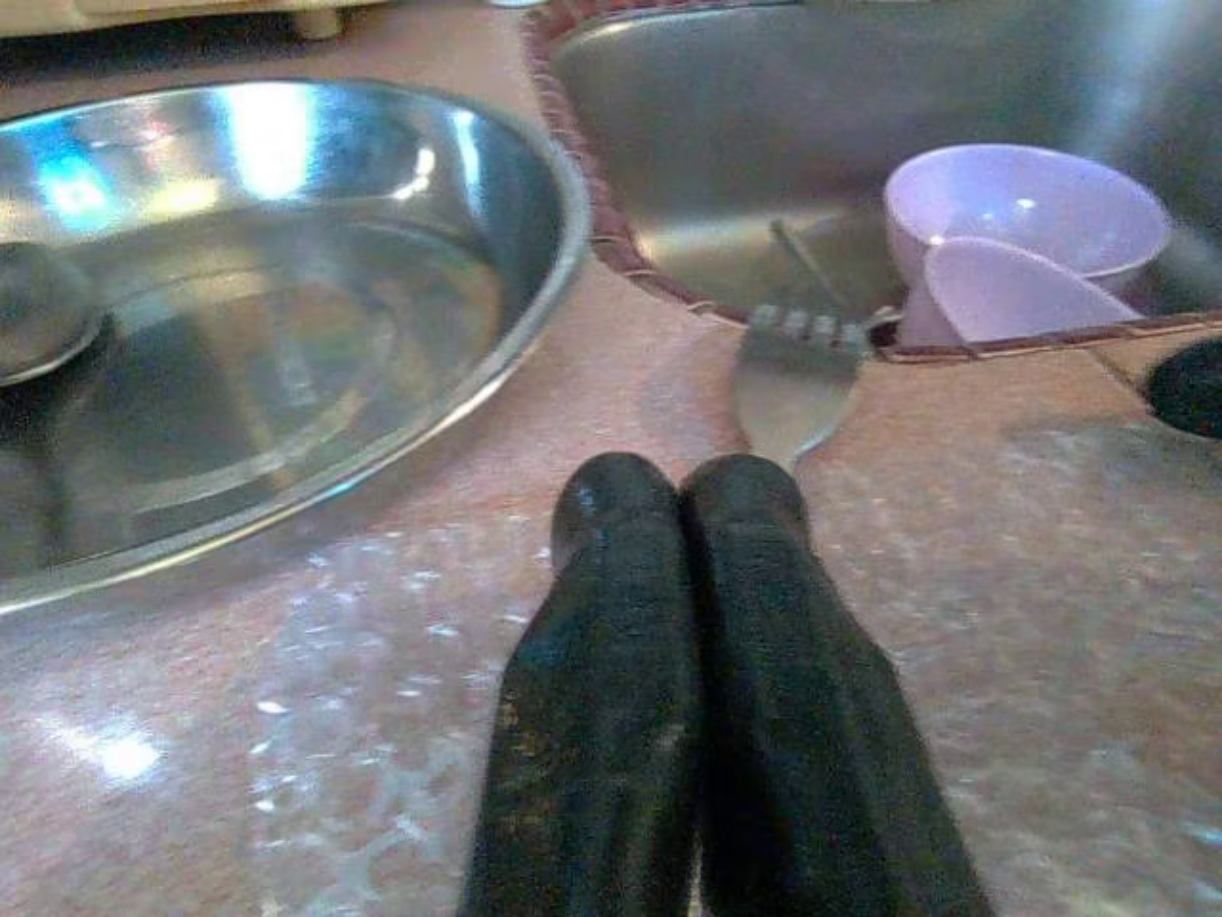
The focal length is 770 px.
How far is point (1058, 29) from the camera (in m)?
0.440
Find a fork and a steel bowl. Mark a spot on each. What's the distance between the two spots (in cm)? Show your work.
Fork: at (799, 358), depth ≈ 16.0 cm
Steel bowl: at (325, 266), depth ≈ 20.1 cm
Gap across the image ≈ 11.8 cm
Depth gap = 20.1 − 16.0 = 4.1 cm
Total distance = √(gap across the image² + depth gap²) = √(11.8² + 4.1²) = 12.5 cm
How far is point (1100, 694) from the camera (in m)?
0.115
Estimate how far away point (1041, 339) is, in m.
0.179
